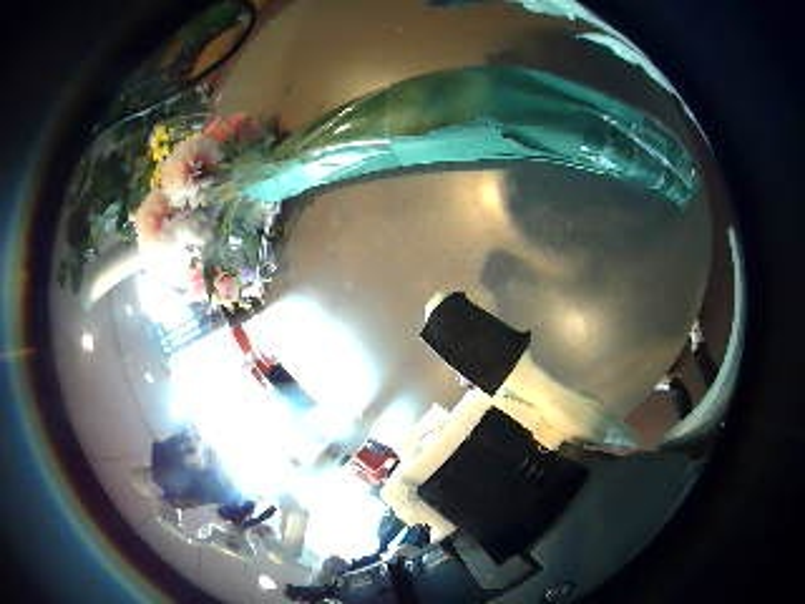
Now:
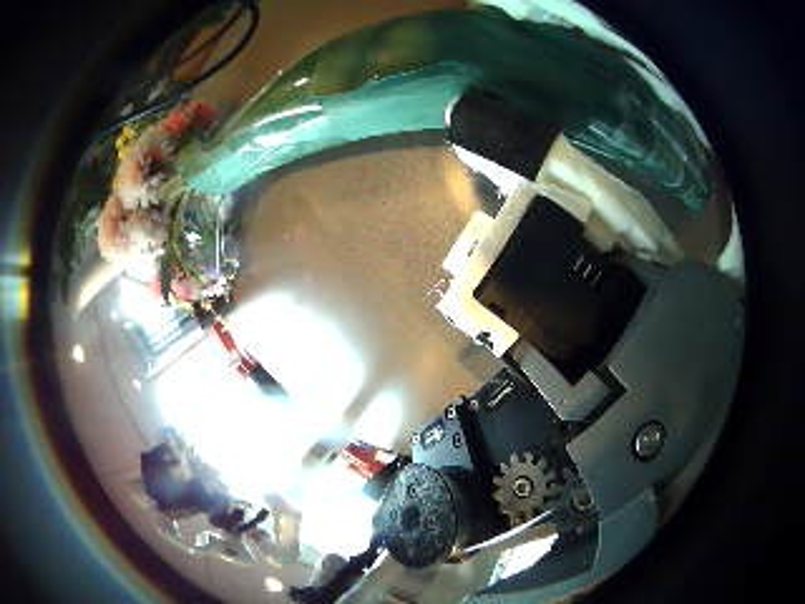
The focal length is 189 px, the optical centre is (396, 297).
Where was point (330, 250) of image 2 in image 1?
[369, 259]
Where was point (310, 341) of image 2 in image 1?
[338, 343]
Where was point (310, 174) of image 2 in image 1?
[353, 189]
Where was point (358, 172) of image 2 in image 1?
[401, 190]
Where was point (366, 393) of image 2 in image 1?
[384, 396]
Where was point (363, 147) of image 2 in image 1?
[411, 170]
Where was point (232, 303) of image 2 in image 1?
[264, 305]
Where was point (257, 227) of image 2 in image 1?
[294, 234]
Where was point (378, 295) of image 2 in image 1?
[413, 302]
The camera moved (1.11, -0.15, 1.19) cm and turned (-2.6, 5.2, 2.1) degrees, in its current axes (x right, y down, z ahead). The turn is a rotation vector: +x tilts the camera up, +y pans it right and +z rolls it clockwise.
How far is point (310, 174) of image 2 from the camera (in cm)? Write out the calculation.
Same point in image 1: (353, 189)
Lens distortion: too large to triangulate
Depth ≈ 10.0 cm
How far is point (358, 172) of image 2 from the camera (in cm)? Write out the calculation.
Same point in image 1: (401, 190)
Lens distortion: too large to triangulate
Depth ≈ 8.7 cm
